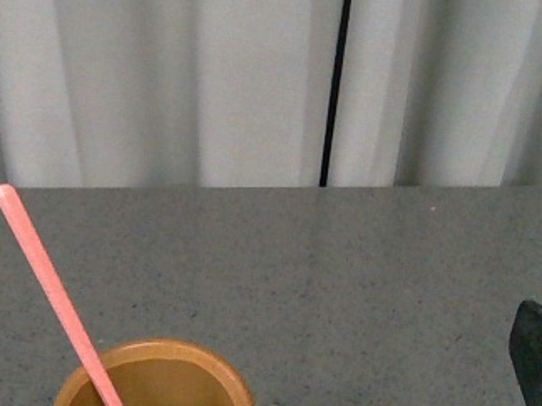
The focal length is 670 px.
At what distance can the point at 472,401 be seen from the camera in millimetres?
466

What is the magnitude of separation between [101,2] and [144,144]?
0.518ft

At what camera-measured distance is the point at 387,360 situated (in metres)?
0.491

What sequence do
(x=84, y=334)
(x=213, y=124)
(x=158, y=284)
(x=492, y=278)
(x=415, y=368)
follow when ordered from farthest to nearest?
(x=213, y=124) > (x=492, y=278) > (x=158, y=284) > (x=415, y=368) > (x=84, y=334)

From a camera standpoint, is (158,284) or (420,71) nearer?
(158,284)

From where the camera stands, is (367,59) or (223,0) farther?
(367,59)

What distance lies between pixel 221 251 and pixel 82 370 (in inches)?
11.87

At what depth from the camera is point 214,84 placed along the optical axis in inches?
24.12

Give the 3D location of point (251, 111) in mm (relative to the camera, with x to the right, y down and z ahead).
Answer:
(-19, -87, 632)

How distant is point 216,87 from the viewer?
61.4cm

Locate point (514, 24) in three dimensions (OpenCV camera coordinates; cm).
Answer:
(21.2, -15.8, 61.5)

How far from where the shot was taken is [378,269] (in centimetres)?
57.9

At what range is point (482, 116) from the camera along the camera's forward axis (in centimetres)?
67.0

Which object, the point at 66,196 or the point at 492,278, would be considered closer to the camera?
the point at 492,278

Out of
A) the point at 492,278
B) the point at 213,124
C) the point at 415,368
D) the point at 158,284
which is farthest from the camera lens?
the point at 213,124

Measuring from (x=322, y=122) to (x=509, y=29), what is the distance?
0.600ft

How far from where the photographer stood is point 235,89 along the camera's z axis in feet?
2.021

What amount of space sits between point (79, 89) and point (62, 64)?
0.030m

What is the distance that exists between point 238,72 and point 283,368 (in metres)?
0.271

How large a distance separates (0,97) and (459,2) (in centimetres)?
43.5

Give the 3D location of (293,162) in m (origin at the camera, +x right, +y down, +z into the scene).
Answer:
(0.020, -0.040, 0.669)

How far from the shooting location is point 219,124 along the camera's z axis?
2.092 feet

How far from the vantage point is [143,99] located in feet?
2.069
